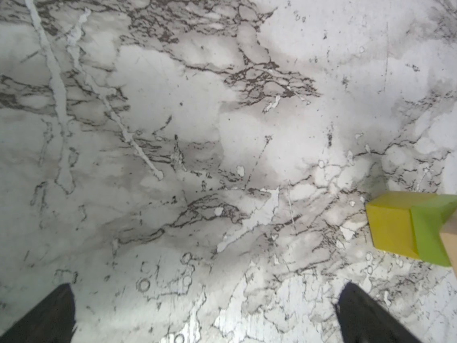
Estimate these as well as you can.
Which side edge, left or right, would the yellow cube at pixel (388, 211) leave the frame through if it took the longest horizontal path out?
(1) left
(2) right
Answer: (1) left
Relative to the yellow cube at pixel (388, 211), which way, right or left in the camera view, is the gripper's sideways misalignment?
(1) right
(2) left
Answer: (2) left
